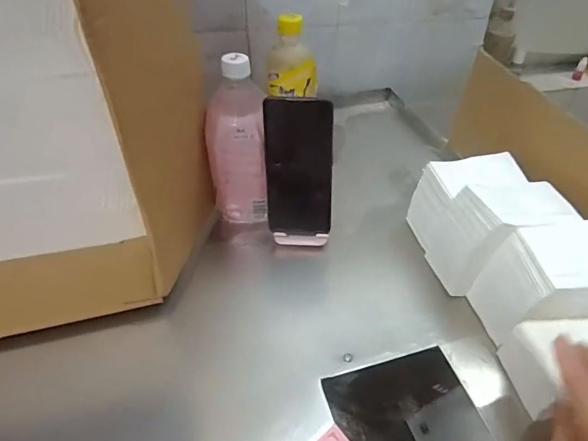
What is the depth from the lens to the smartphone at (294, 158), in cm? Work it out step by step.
Opposite edges: (299, 97), (296, 236)
Real size across the line of sight ≈ 16.0 cm
Size in pixels = √((299 - 296)² + (236 - 97)²) = 139 px
Focal length ≈ 430 px
Distance from the camera = focal length · real size / size in pixels = 430 · 16.0 / 139 = 49.5 cm
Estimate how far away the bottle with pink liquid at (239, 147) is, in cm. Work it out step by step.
Opposite edges: (233, 52), (237, 223)
Real size across the line of sight ≈ 20.5 cm
Size in pixels = √((237 - 233)² + (223 - 52)²) = 171 px
Distance from the camera = focal length · real size / size in pixels = 430 · 20.5 / 171 = 51.5 cm
